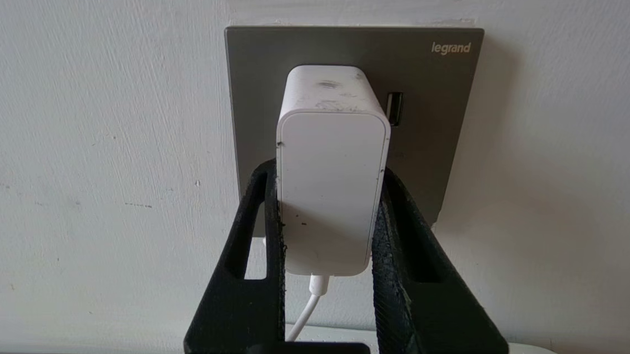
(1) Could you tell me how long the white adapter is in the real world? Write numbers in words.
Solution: seventy-one millimetres
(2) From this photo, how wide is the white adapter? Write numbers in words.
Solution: thirty millimetres
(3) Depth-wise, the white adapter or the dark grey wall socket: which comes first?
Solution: the white adapter
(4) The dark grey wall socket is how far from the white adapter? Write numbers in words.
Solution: fifty-nine millimetres
